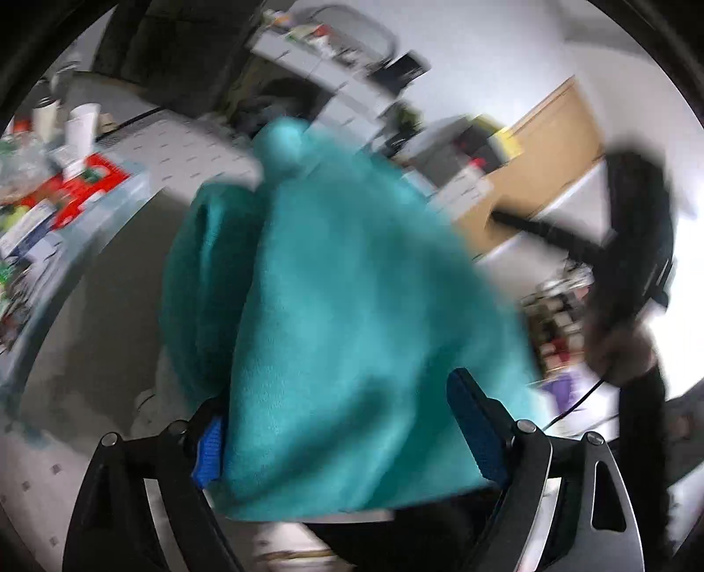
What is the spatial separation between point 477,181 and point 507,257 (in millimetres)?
1188

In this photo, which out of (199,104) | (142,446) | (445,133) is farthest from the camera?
(445,133)

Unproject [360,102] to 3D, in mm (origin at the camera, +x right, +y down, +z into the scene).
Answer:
(52, -1053, 1150)

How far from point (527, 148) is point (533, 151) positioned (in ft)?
0.241

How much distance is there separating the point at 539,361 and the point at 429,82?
6.736ft

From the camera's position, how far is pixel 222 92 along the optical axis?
110.8 centimetres

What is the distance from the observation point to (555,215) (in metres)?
1.923

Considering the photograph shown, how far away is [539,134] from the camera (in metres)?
1.491

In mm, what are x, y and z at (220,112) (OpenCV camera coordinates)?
(-788, -1145, 1203)

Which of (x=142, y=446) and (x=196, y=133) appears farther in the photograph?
(x=196, y=133)

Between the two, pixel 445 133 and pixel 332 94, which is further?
pixel 445 133

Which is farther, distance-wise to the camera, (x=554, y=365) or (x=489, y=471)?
(x=554, y=365)

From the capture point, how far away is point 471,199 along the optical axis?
4.945ft

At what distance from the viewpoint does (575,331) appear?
1.307m

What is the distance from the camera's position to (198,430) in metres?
0.067

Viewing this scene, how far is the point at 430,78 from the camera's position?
1.311 meters

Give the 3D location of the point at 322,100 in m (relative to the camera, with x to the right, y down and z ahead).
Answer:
(-0.149, -1.075, 1.153)

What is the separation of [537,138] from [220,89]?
2332mm

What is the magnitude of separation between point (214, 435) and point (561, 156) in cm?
276.1

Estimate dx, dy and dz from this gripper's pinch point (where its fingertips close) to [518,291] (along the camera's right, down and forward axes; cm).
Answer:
(145.6, -12.3, 190.0)

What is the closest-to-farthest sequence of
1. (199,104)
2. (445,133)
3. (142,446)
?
(142,446), (199,104), (445,133)

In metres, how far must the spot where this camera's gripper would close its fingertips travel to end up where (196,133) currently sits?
1.574

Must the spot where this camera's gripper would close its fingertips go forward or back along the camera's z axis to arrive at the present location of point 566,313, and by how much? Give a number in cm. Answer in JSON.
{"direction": "forward", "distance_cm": 126.9}

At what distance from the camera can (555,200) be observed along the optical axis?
74.66 inches

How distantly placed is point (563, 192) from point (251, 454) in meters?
2.896

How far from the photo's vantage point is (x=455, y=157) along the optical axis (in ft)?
4.859

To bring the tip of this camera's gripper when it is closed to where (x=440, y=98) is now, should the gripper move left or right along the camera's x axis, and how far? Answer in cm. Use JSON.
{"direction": "right", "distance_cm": 62.0}
